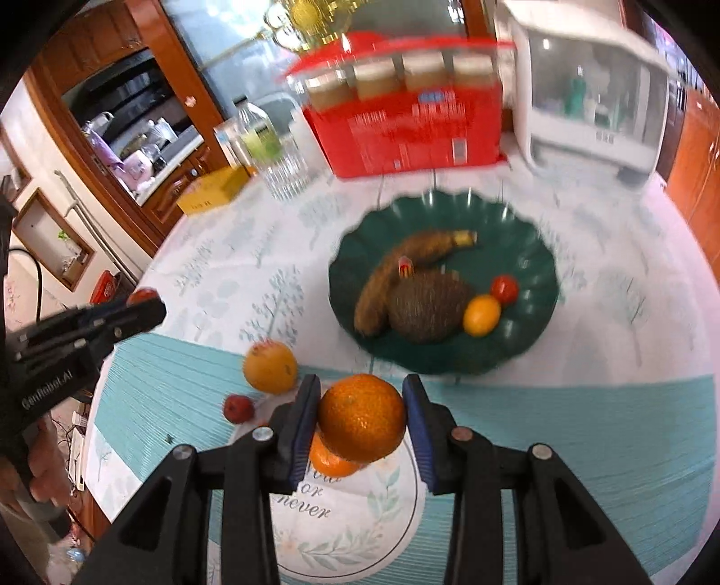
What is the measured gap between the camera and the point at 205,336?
338mm

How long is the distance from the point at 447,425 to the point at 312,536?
0.204 m

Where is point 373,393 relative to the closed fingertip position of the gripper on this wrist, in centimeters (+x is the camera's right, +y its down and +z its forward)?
(0.4, -0.3, -2.2)

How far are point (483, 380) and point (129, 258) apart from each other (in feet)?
5.868

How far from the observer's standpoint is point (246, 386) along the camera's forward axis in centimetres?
28.2

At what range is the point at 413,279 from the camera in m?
0.225

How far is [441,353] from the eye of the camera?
23.2cm

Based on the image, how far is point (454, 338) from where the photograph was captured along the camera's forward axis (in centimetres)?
24.0

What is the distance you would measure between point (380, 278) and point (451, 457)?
0.652 ft

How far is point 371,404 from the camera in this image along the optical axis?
0.104 metres

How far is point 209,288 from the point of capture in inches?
15.35

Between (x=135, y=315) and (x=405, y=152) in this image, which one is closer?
(x=135, y=315)

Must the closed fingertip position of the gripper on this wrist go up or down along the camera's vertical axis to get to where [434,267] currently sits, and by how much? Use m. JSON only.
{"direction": "up", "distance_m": 0.082}

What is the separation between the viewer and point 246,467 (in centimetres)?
6.2

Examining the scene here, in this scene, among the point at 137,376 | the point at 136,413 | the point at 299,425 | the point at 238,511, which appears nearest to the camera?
the point at 238,511

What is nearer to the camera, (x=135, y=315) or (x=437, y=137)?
(x=135, y=315)

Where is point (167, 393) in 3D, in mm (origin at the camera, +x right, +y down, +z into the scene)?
(-274, 118, 307)

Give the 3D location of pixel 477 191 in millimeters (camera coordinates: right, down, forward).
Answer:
(169, -172, 347)

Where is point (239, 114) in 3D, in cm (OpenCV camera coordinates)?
(-25.5, -41.0, 42.7)

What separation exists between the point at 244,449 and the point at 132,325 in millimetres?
114

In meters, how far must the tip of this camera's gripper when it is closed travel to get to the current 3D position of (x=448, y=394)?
0.127

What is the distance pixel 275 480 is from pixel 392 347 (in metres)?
0.186

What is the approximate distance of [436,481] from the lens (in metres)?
0.064

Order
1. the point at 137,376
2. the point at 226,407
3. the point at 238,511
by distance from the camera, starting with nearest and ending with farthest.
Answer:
the point at 238,511, the point at 226,407, the point at 137,376

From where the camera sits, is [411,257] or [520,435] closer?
[520,435]

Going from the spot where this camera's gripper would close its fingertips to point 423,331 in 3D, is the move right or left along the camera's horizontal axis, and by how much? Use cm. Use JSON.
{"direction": "right", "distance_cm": 4.9}

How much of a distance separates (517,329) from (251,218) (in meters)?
0.462
